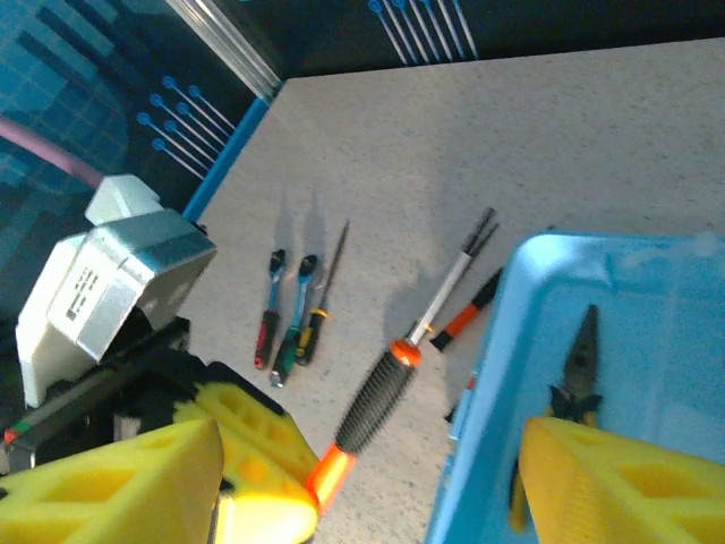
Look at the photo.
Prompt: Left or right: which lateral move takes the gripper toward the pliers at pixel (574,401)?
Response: right

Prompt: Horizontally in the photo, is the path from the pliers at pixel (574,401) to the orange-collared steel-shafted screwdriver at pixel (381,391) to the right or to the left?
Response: left

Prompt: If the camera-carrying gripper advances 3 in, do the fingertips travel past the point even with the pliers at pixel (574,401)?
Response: nope

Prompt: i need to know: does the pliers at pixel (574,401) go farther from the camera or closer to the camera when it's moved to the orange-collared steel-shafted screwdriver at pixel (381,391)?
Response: closer

